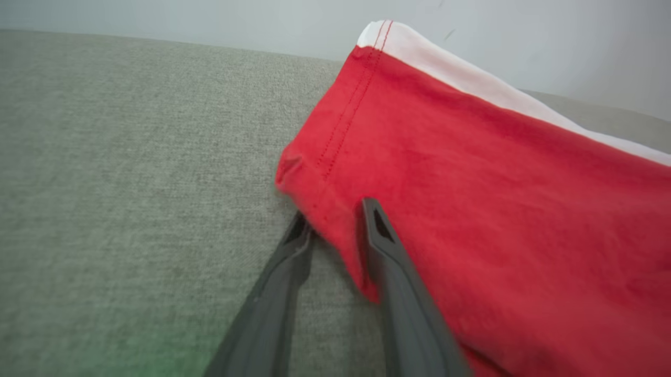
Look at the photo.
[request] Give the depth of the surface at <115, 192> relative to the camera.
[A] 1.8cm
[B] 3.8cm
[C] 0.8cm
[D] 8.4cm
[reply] [D]
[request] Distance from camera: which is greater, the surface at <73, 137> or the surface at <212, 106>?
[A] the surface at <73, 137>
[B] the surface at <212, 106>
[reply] [B]
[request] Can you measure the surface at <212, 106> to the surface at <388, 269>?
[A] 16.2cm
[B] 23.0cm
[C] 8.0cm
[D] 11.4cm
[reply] [D]
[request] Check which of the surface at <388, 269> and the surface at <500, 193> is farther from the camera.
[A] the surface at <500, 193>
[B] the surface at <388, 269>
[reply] [A]
